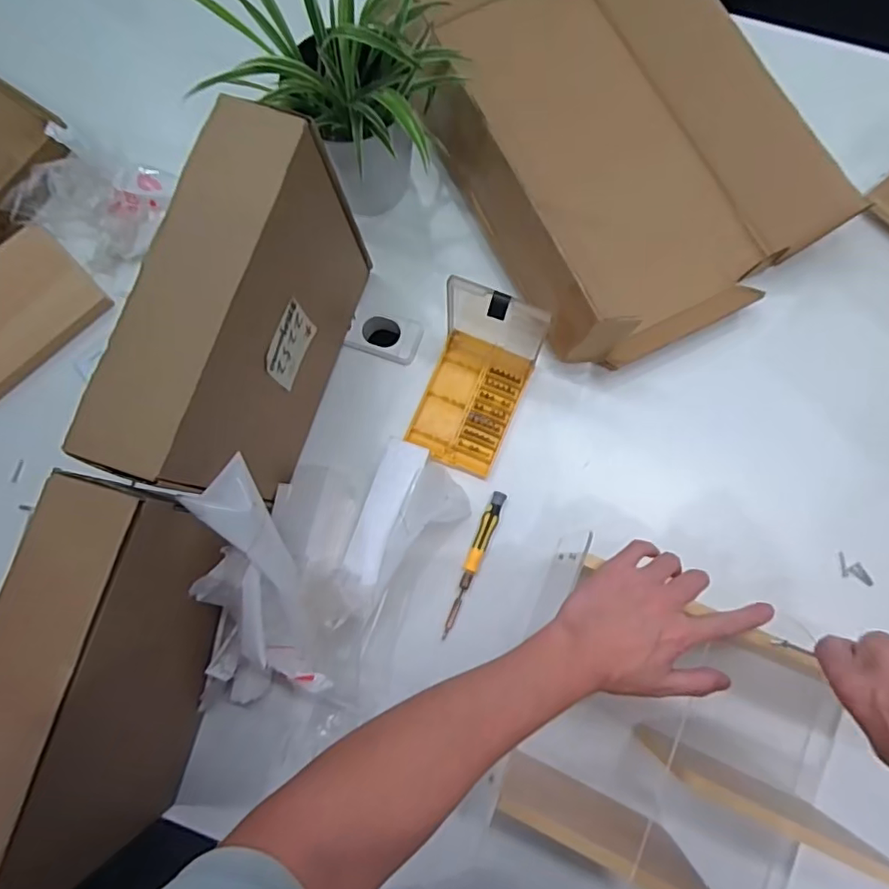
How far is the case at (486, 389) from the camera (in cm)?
62.4
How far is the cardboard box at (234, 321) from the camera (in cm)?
56.7
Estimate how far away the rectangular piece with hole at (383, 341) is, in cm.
70.9
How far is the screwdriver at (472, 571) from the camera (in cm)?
65.7
